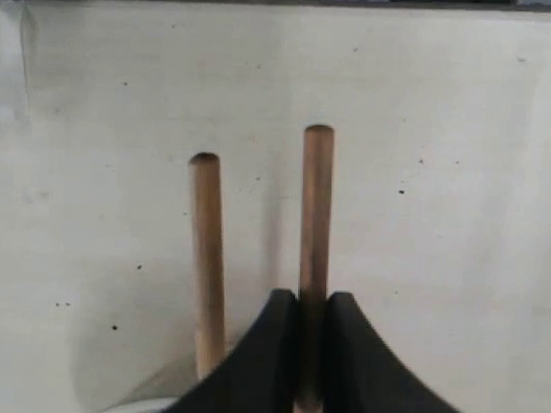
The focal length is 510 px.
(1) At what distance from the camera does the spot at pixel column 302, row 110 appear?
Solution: 6.5 inches
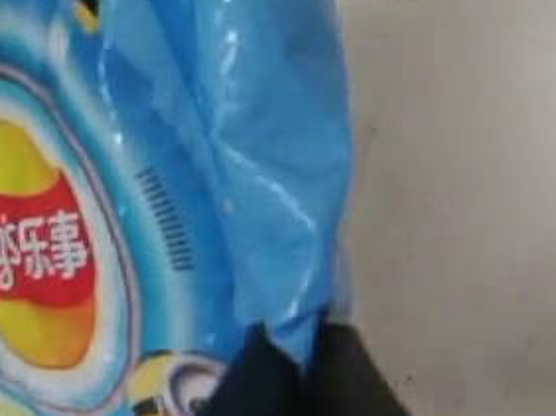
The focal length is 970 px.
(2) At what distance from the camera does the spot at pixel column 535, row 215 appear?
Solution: 8.0 inches
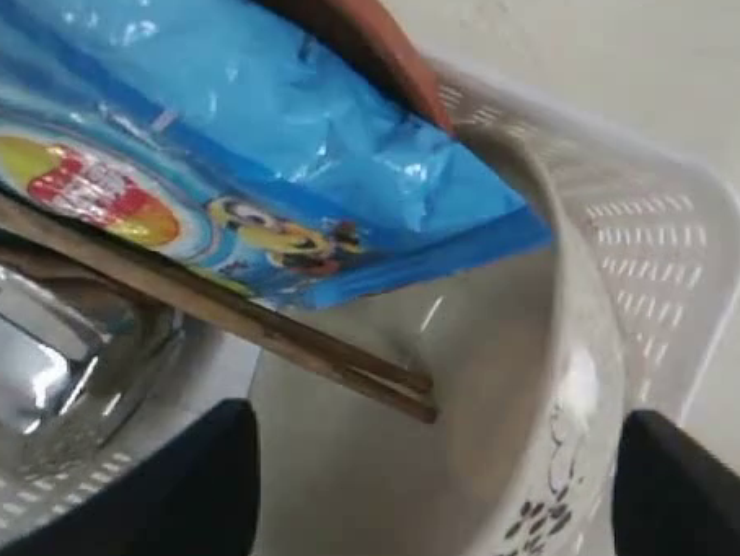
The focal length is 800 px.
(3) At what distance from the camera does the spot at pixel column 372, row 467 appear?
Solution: 10.0 inches
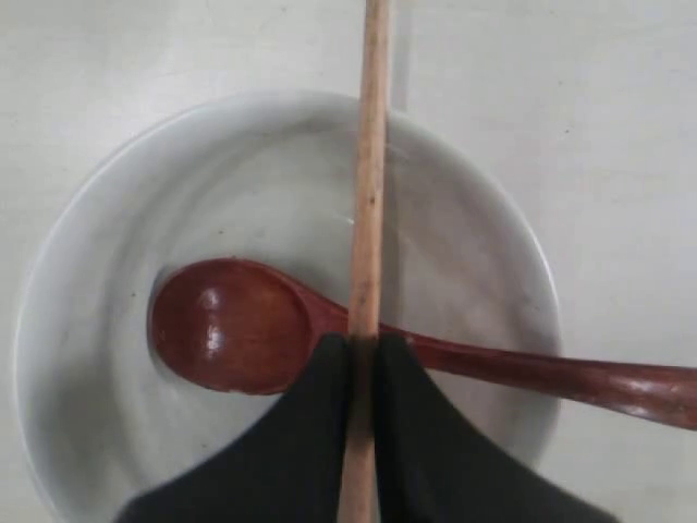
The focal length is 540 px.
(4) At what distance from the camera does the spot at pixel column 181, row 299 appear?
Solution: 6.1 inches
